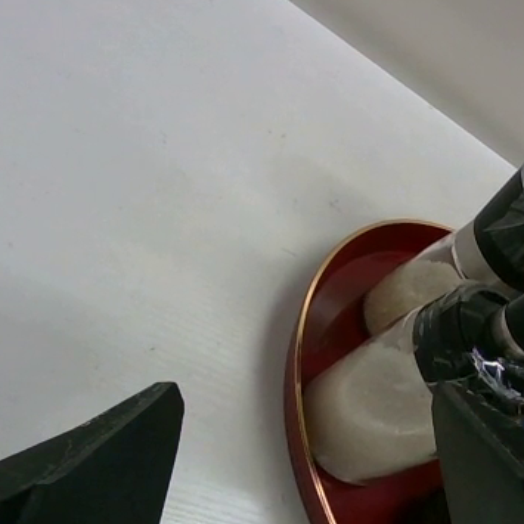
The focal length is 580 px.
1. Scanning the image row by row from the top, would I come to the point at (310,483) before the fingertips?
no
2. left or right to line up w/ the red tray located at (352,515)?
right
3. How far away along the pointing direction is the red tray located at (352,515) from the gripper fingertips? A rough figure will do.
3 cm
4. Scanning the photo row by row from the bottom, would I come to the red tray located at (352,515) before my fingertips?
yes
